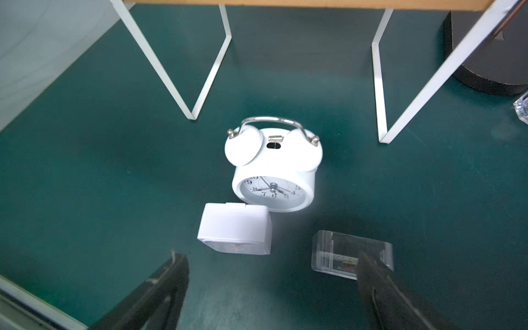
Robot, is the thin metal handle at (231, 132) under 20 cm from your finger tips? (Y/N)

Y

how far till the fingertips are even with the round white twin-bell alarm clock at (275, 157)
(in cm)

About 8.4 cm along the axis.

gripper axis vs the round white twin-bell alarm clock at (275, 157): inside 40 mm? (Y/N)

Y

